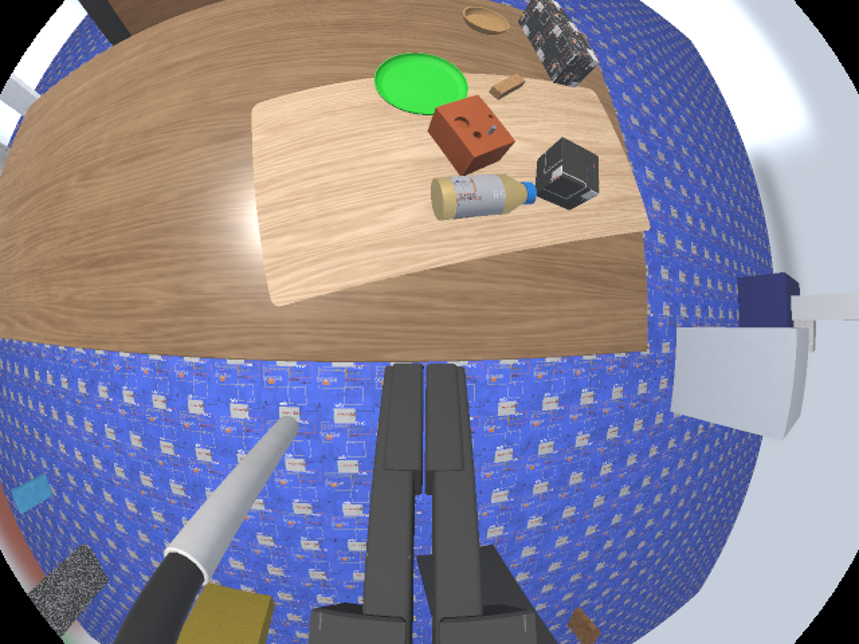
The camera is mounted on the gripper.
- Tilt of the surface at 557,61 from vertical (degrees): 0
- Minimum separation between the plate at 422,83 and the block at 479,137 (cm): 1.2
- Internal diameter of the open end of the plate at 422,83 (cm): 13.5
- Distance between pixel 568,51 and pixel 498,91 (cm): 16.9
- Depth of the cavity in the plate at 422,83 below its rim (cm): 1.1
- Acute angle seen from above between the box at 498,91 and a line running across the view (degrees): 46
